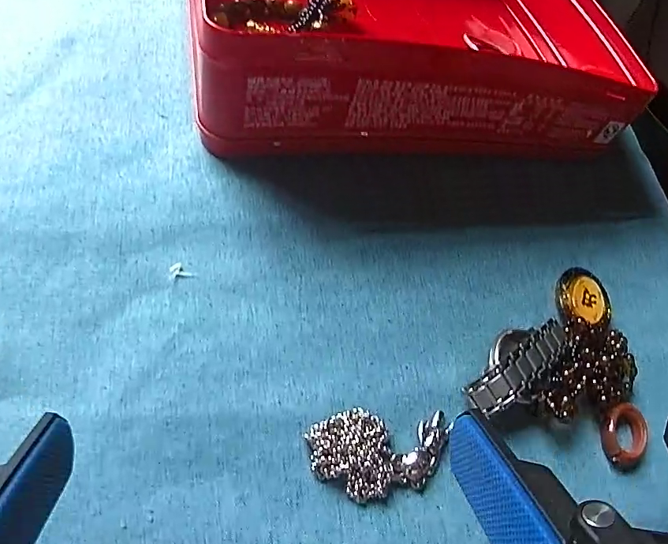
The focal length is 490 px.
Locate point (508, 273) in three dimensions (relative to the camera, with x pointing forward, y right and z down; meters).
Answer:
(0.213, 0.080, 0.001)

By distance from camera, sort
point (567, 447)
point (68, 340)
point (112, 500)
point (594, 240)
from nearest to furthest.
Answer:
1. point (112, 500)
2. point (68, 340)
3. point (567, 447)
4. point (594, 240)

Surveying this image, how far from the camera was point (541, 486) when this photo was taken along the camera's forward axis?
0.082m

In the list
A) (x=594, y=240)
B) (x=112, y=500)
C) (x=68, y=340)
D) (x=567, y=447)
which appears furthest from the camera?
(x=594, y=240)

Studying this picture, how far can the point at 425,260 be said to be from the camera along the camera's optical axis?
0.205 meters

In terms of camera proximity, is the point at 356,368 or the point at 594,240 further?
the point at 594,240

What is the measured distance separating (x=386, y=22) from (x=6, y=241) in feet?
0.828

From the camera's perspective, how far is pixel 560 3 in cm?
27.8

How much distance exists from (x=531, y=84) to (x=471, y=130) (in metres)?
0.038

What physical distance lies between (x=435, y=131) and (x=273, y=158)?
0.251 feet

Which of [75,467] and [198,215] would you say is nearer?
[75,467]

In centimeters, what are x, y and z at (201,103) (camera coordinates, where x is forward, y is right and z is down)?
(18.5, -5.3, -6.9)

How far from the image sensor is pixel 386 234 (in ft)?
0.677

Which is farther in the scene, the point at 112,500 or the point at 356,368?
the point at 356,368

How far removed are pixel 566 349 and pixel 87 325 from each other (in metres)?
0.193

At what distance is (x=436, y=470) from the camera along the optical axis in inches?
6.53

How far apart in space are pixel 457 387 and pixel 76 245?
16.1cm

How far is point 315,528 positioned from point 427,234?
0.424ft

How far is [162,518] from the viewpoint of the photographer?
137mm

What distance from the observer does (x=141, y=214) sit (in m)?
0.184

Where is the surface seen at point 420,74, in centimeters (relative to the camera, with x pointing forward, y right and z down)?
(18.2, 3.7, -7.9)

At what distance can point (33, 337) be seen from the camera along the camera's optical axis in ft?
0.499

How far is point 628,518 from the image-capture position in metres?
0.171
